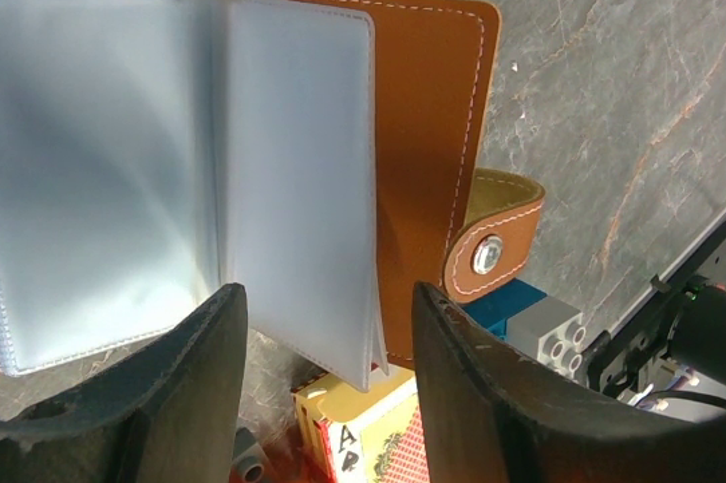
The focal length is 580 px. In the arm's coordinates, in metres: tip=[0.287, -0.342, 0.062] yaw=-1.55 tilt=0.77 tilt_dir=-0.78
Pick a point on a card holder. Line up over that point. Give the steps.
Card holder: pixel (429, 101)
Going straight down, the gripper lands at: (327, 294)
Error right in the picture: about 0.024 m
Error up in the picture: about 0.049 m
Picture right, in the arm's axes = (cos(yaw), sin(yaw)) = (cos(-1.55), sin(-1.55)) = (0.021, -1.000)
Picture up, in the arm's axes = (-sin(yaw), cos(yaw)) = (1.000, 0.021)
Move = error right * picture right + error up * picture up = 0.024 * (0.021, -1.000) + 0.049 * (1.000, 0.021) = (0.050, -0.023) m
Goal = tip + move = (0.287, -0.342) + (0.050, -0.023) = (0.337, -0.365) m
Distance to move = sqrt(0.050^2 + (-0.023)^2) = 0.055 m
Lined up before moving (within 0.02 m)? 0.055 >= 0.02, so no
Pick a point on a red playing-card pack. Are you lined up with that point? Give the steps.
Red playing-card pack: pixel (367, 434)
Going straight down, the gripper lands at: (327, 294)
Error right in the picture: about 0.043 m
Error up in the picture: about -0.094 m
Picture right, in the arm's axes = (cos(yaw), sin(yaw)) = (cos(-1.55), sin(-1.55)) = (0.021, -1.000)
Picture up, in the arm's axes = (-sin(yaw), cos(yaw)) = (1.000, 0.021)
Move = error right * picture right + error up * picture up = 0.043 * (0.021, -1.000) + (-0.094) * (1.000, 0.021) = (-0.093, -0.045) m
Goal = tip + move = (0.287, -0.342) + (-0.093, -0.045) = (0.194, -0.387) m
Distance to move = sqrt((-0.093)^2 + (-0.045)^2) = 0.103 m
Lined up (within 0.02 m)? 0.103 >= 0.02, so no
